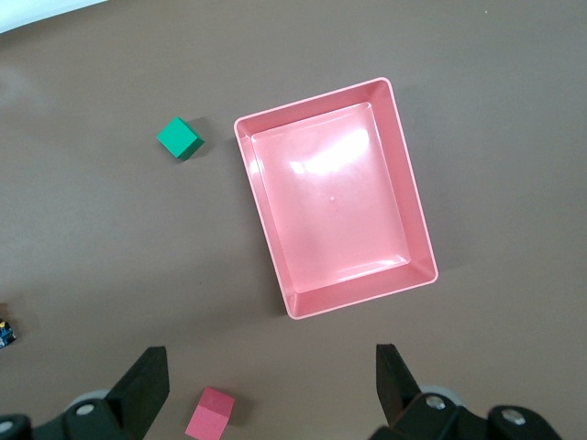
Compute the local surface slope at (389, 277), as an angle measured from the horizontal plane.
About 83°
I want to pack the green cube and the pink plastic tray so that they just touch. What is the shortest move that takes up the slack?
About 2.8 inches
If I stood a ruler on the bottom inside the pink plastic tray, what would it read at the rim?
About 3.5 inches
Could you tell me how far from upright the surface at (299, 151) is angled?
About 89°
